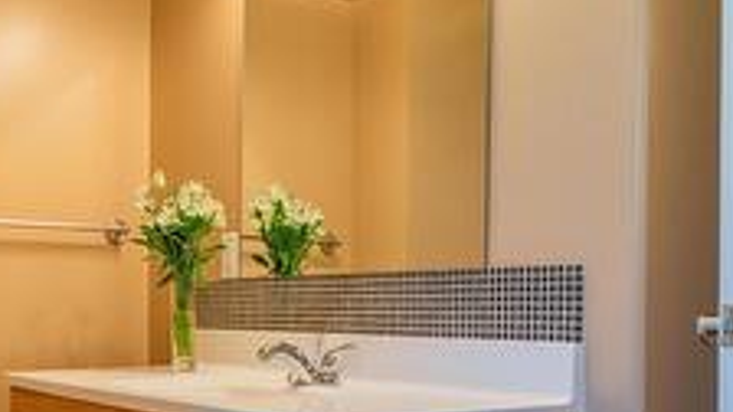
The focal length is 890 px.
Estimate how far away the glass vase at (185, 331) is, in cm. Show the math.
Endpoints: (182, 281), (184, 371)
True size: about 21.7 cm
Apparent size = sqrt((184 - 182)^2 + (371 - 281)^2) = 90 px
Depth = focal length * true size / apparent size = 890 * 21.7 / 90 = 214.6 cm
